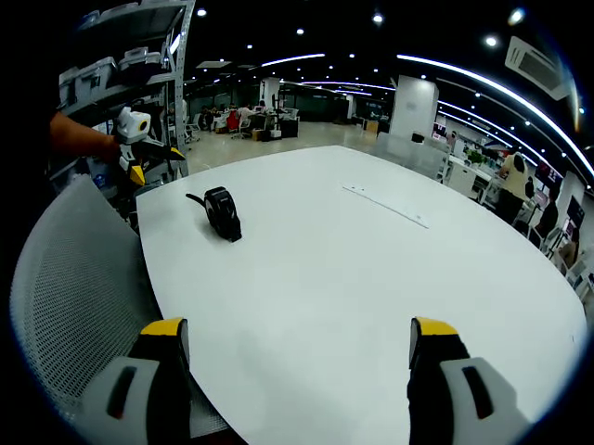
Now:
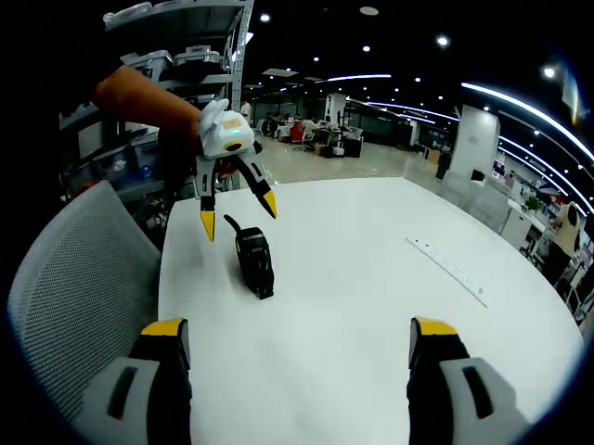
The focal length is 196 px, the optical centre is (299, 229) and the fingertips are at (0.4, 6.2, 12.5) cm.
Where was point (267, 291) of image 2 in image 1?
[237, 234]
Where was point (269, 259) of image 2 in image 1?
[234, 207]
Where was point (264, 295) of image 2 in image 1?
[235, 238]
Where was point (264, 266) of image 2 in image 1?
[231, 213]
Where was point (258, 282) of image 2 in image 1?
[227, 228]
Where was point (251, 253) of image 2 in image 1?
[220, 203]
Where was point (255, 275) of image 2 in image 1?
[224, 222]
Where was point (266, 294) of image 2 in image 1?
[236, 237]
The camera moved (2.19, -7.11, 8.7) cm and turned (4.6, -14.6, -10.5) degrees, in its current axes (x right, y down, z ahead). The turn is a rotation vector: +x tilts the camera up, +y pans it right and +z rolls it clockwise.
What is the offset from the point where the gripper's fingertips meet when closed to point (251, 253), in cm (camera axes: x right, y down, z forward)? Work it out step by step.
In image 1: (220, 203)
Lens distortion: small
Without the rotation = (220, 203) rotated by (-4.6, 14.6, 10.5) degrees = (278, 211)
Parallax in y = 211 − 253 = -42 px
Pixels from centre = 211 − 229 = -18 px
Depth = (focal length × move down − pixels from centre × move ahead) ÷ parallax = (196 × (-7.11) − (-18) × 8.7) ÷ (-42) = (-1393.56 − (-156.6)) ÷ (-42) = -1236.96 ÷ (-42) = 29.5 cm
Right of the camera ≈ -7.3 cm
Down from the camera ≈ 3.7 cm
Offset = (right, down, depth) − fingertips = (-7.3, 3.7, 29.5) − (0.4, 6.2, 12.5) = (-7.7, -2.5, 17.0) cm
If I closed now, would that point be between the fingertips? no
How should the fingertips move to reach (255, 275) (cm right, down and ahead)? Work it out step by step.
In image 1: (224, 222)
Lens distortion: too large to triangulate
Estimated depth ≈ 28.8 cm
Right of the camera ≈ -6.7 cm
Down from the camera ≈ 7.0 cm
Offset = (right, down, depth) − fingertips = (-6.7, 7.0, 28.8) − (0.4, 6.2, 12.5) = (-7.1, 0.8, 16.3) cm
If I closed now, would that point be between the fingertips? no
